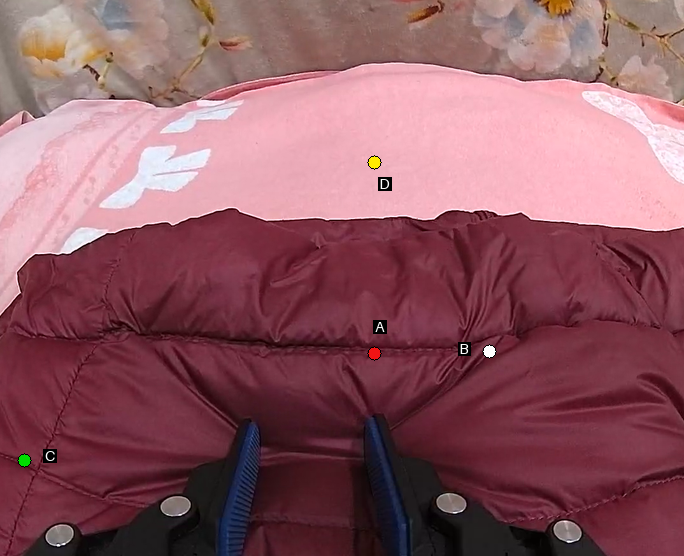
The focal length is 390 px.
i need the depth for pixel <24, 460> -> 3 inches
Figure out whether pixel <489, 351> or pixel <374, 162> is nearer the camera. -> pixel <489, 351>
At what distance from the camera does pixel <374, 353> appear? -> 5 inches
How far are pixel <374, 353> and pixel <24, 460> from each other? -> 5 inches
